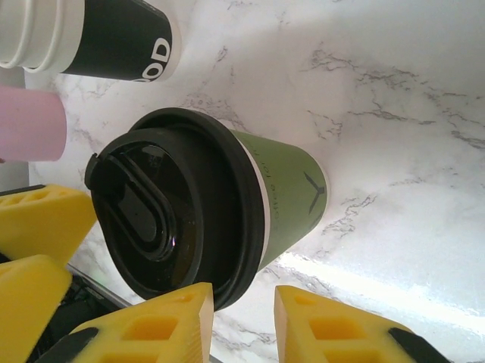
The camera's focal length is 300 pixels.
Query: If you're looking at the coffee cup located at [118, 39] in the image and want to look at the green paper cup located at [199, 200] next, which way do you shift your gaze, left or right?
Result: Right
Query: A list sorted from nearest to farthest from the camera puts the coffee cup located at [118, 39] before the green paper cup located at [199, 200]. Is that order wrong or correct?
Result: Wrong
Query: If the wrist camera were rolled a half turn about its viewing axis before the shot, which side of the green paper cup located at [199, 200] would the coffee cup located at [118, 39] appear on, left or right?
Result: Right
Query: If this image were a map with north pointing up, which of the green paper cup located at [199, 200] or the coffee cup located at [118, 39] would lie further north?
Result: The coffee cup
Query: If you convert top-origin pixel y to y-up coordinates using y' = height - y, which has the larger y', the coffee cup located at [118, 39] or the green paper cup located at [199, 200]?
Result: The coffee cup
